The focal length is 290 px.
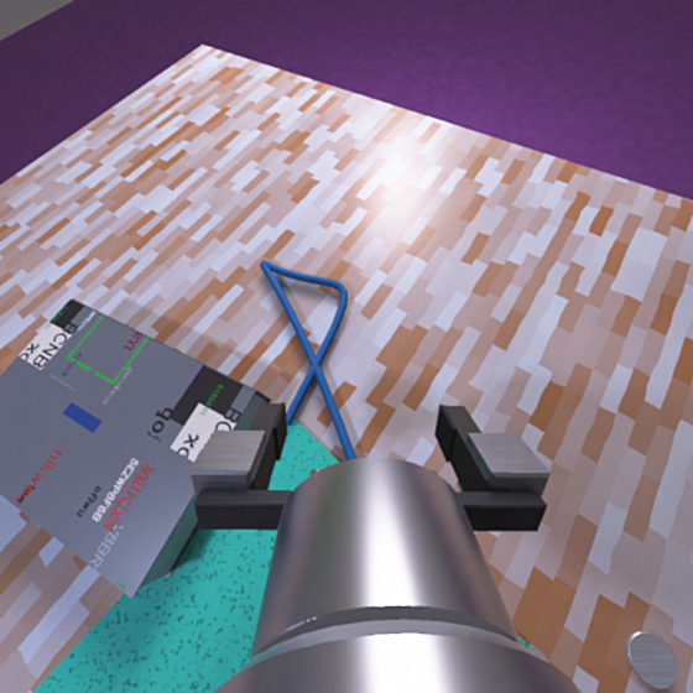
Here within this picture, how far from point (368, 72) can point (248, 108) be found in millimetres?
2146

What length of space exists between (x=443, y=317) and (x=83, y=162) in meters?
0.456

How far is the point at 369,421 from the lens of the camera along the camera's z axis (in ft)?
0.675

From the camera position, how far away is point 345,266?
0.848 ft

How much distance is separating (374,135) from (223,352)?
0.949 ft

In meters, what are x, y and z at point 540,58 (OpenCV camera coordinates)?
(1.205, -1.790, 1.792)

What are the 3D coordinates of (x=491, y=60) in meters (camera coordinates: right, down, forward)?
(0.922, -1.817, 1.827)

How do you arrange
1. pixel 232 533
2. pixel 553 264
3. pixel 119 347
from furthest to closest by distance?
1. pixel 553 264
2. pixel 119 347
3. pixel 232 533

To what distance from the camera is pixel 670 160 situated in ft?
4.580

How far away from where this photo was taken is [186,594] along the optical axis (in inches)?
6.81

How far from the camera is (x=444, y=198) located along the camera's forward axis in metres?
0.280

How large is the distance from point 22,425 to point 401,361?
26.0 centimetres

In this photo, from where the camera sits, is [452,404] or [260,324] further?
[260,324]

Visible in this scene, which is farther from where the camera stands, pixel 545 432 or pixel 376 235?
pixel 376 235

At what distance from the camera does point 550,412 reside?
19.8 centimetres

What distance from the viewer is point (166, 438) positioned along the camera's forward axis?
0.179 m

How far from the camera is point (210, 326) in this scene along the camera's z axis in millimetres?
246
